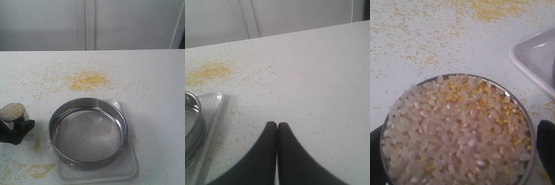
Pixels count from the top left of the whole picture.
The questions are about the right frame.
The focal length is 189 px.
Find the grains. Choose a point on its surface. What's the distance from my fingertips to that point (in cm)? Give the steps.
Where the fingertips would meet: pixel (467, 134), depth ≈ 12.0 cm
Grains: pixel (457, 131), depth ≈ 8.3 cm
Forward = object depth - fingertip depth = 8.3 - 12.0 = -3.7 cm
Right of the fingertips ≈ -0.5 cm
Down from the fingertips ≈ -1.1 cm
Distance = √(forward² + right² + down²) = √((-3.7)² + (-0.5)² + (-1.1)²) = 3.9 cm
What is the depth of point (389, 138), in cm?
8.1
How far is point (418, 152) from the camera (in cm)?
7.7
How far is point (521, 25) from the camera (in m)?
0.28
